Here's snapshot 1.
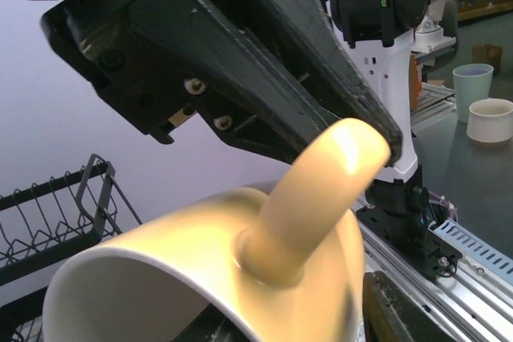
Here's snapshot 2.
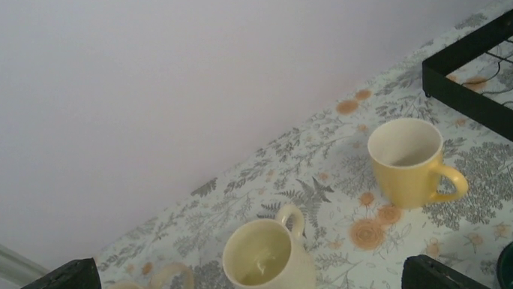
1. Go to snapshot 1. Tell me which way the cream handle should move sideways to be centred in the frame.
left
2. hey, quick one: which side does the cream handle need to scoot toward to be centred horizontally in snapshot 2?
right
